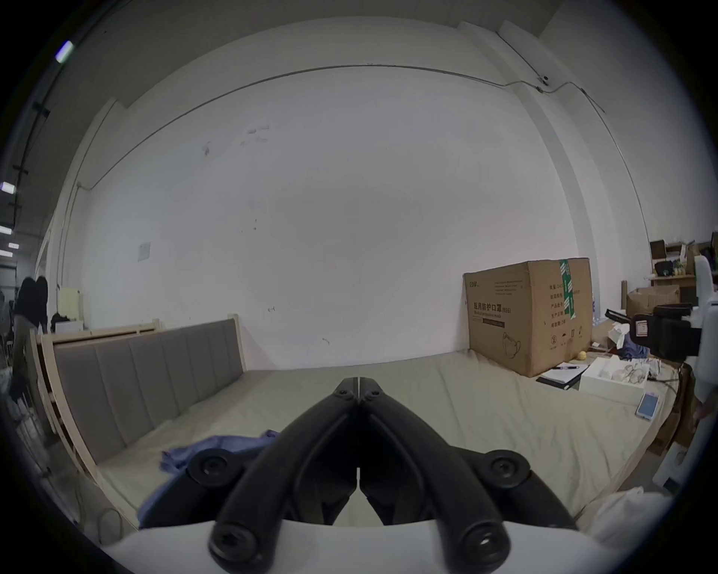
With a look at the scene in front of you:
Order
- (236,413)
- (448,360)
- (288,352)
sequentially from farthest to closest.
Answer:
(288,352)
(448,360)
(236,413)

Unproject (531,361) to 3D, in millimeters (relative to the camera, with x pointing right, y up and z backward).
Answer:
(729, -310, -668)

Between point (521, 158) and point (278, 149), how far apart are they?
2.127 metres

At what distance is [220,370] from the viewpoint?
3.104 ft

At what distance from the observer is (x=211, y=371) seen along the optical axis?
0.869 m

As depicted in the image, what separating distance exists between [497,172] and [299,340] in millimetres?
1974

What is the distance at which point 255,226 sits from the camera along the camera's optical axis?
1301mm

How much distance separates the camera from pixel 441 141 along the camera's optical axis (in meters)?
1.337

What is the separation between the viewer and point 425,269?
4.271ft

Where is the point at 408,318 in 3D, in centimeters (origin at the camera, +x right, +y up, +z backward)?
(30.6, -19.1, -128.9)

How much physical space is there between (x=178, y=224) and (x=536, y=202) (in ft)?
10.043

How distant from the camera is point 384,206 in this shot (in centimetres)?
131.4

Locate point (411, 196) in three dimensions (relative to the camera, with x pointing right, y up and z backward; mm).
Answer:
(354, 620, -1319)

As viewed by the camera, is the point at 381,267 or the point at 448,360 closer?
the point at 448,360

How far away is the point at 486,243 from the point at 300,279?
4.243 feet

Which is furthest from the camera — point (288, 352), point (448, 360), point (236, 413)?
point (288, 352)

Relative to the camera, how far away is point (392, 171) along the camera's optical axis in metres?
1.325

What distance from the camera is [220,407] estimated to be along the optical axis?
0.692m

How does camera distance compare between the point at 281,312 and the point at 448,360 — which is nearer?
the point at 448,360

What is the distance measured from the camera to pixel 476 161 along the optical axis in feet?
4.376

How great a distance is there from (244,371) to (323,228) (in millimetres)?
1086

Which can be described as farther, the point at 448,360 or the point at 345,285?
the point at 345,285

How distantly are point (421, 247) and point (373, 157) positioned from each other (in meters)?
0.731
